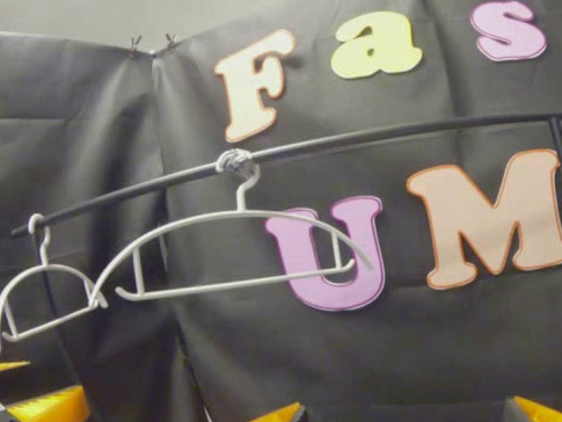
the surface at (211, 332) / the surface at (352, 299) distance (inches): 17.2
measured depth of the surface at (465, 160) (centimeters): 76.4
